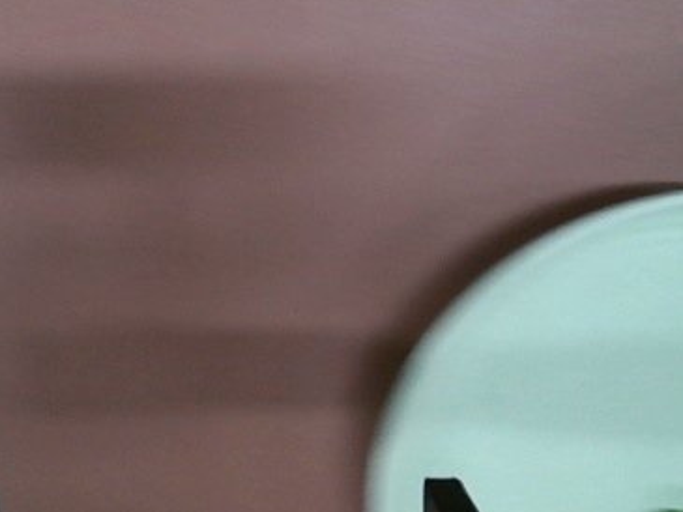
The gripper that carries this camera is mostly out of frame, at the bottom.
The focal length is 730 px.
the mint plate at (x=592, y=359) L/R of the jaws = right
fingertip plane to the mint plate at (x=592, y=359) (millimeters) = 73
